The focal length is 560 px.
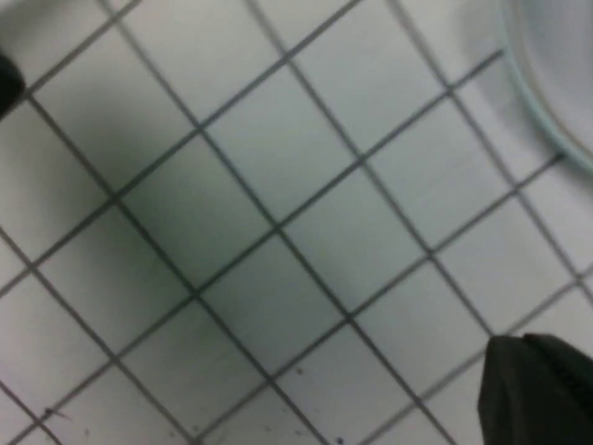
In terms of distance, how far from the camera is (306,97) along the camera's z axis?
0.710 ft

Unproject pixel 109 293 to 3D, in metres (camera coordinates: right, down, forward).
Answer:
(-0.075, 0.028, 0.227)

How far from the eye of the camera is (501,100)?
0.217m

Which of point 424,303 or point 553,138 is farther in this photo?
point 424,303

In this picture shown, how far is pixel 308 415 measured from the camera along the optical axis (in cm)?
23.6

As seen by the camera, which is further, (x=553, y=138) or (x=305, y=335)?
(x=305, y=335)

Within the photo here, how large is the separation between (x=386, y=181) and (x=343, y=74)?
0.147ft

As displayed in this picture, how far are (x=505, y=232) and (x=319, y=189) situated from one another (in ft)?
0.258

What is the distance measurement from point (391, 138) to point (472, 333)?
8.9 centimetres

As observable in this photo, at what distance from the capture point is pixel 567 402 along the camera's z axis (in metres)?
0.086

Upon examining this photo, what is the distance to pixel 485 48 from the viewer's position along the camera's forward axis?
214 millimetres

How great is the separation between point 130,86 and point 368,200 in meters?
0.101

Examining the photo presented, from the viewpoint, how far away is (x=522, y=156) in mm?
221

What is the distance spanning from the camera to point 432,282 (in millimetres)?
229

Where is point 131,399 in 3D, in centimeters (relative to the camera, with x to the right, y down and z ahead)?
(-6.8, 7.3, 23.3)

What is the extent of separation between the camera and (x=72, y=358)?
9.07 inches

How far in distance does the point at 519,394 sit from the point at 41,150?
7.63 inches

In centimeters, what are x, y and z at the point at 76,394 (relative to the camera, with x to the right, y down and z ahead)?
(-9.0, 7.0, 23.2)

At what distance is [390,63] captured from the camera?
0.214 m

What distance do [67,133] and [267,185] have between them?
0.078 meters
